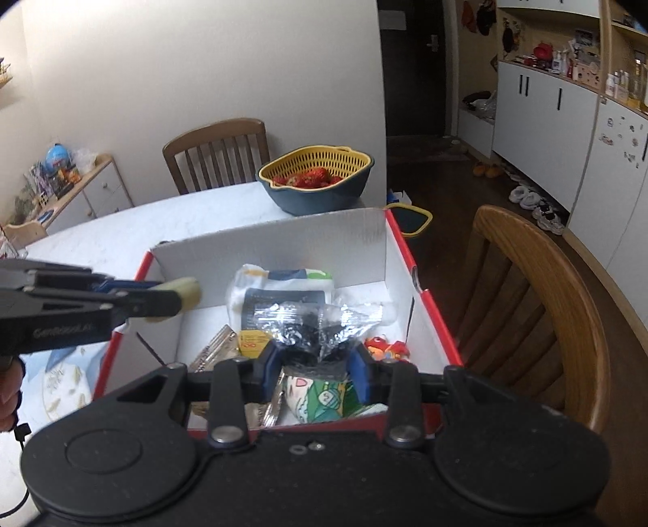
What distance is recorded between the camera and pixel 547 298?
0.350 metres

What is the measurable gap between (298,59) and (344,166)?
32.28 inches

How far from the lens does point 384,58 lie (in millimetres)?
2185

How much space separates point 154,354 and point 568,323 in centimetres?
51.5

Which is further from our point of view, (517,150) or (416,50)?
(416,50)

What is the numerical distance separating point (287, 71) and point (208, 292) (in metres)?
1.086

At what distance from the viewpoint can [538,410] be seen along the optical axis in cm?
5.4

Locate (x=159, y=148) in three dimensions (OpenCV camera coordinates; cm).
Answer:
(-72.9, -59.2, 117.3)

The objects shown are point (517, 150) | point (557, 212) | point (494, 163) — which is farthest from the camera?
point (494, 163)

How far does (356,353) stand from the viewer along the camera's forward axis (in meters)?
0.123

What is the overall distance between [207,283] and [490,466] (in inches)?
14.01

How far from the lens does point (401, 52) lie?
84.75 inches

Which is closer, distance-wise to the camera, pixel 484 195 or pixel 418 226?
pixel 418 226

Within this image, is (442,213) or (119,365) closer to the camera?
(119,365)

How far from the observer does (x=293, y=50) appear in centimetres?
96.8

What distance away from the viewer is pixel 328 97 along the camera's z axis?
3.689 feet

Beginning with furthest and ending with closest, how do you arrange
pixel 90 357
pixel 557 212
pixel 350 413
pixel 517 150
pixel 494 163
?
1. pixel 494 163
2. pixel 517 150
3. pixel 557 212
4. pixel 90 357
5. pixel 350 413

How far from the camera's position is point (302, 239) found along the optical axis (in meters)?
0.334

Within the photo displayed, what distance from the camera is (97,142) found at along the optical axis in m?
1.072

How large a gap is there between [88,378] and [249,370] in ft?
1.258

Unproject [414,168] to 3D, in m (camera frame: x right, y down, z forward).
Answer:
(0.806, -0.890, 2.283)

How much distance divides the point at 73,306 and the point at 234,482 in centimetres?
12.8

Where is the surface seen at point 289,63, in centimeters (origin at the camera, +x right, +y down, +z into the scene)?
(-11.0, -86.7, 100.6)
